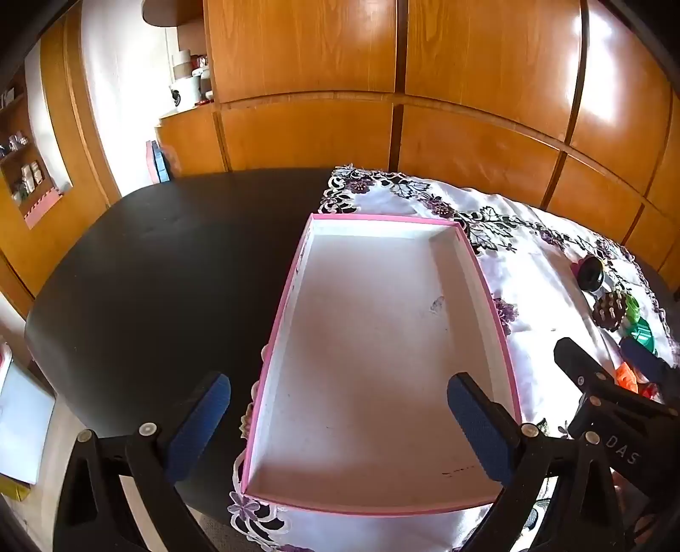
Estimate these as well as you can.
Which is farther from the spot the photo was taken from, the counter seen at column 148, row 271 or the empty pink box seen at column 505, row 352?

counter

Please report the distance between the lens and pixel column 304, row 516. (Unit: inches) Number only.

5.3

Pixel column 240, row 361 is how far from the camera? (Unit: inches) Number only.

8.5

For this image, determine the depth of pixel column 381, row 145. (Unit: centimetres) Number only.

45.5

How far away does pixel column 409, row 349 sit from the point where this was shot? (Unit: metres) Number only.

0.217

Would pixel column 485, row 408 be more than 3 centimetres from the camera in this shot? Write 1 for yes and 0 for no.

1

